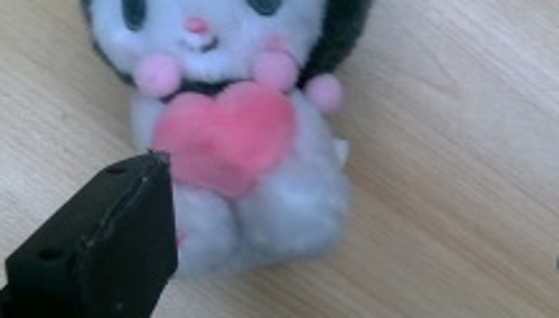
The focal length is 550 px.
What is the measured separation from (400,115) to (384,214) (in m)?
0.031

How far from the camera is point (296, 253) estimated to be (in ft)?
0.393

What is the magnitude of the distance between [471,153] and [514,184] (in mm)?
17

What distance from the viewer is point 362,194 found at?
0.169 m

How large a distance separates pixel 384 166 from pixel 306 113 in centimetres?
4.9

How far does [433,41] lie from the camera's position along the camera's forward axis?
0.171 meters

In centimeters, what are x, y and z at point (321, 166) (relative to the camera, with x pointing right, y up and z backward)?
(1.0, -0.2, -12.5)

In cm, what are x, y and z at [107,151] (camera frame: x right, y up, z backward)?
(-5.1, 0.2, -17.1)

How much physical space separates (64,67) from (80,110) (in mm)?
14

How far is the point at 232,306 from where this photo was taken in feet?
0.549

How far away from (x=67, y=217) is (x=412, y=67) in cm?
12.4

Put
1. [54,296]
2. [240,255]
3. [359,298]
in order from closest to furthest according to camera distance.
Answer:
1. [54,296]
2. [240,255]
3. [359,298]

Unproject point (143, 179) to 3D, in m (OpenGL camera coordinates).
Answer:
(-0.021, -0.003, -0.086)

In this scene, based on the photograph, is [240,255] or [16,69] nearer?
[240,255]

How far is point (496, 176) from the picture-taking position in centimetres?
16.9

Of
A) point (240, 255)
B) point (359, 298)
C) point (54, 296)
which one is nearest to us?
point (54, 296)

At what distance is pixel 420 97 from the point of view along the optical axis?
0.170 meters

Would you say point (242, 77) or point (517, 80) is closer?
point (242, 77)

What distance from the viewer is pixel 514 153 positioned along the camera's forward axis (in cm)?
16.9

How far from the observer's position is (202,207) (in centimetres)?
12.2

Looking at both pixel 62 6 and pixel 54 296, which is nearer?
pixel 54 296

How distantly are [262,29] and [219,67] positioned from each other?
0.013 meters

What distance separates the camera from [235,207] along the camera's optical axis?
0.401 ft
